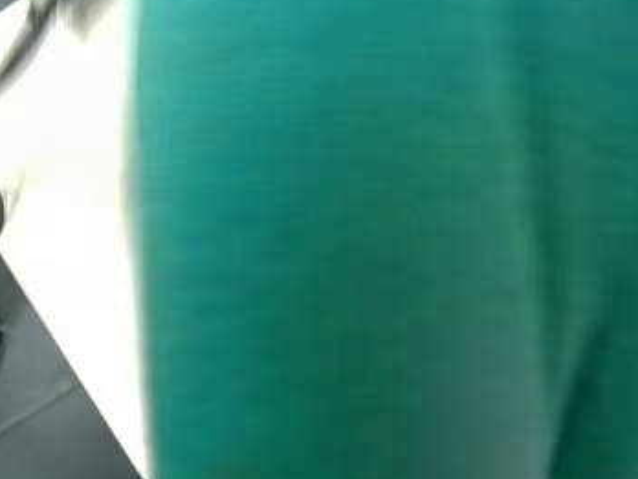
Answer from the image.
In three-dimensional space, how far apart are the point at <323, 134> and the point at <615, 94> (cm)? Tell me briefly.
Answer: Roughly 2.7 cm.
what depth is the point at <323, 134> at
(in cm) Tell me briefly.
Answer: Maybe 6.3 cm.
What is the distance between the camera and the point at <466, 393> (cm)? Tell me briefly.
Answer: It's about 5.8 cm away.
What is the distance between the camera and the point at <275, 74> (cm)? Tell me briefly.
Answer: About 6.5 cm.
